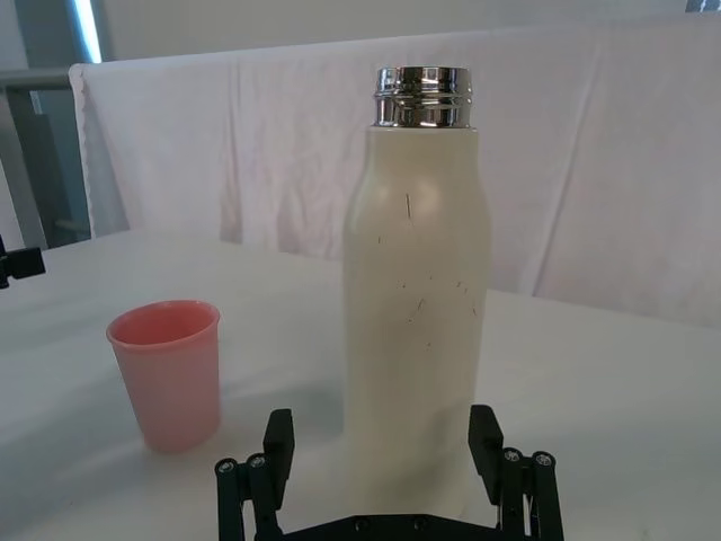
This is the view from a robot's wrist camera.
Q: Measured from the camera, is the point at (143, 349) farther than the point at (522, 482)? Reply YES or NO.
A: YES.
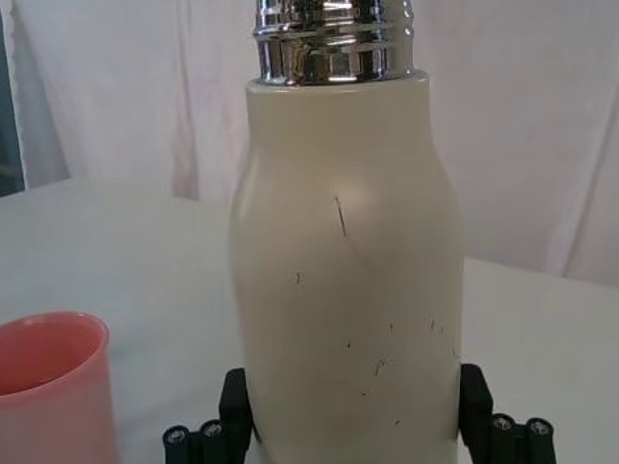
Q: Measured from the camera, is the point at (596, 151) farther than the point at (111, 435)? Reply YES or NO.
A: YES.
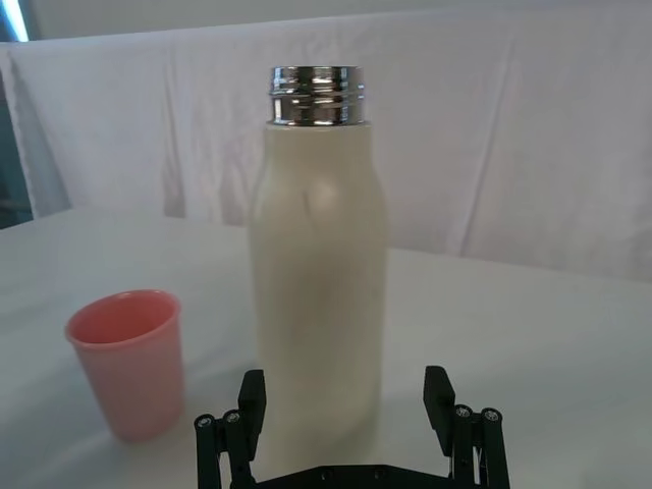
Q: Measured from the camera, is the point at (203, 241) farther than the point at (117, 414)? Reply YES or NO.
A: YES.
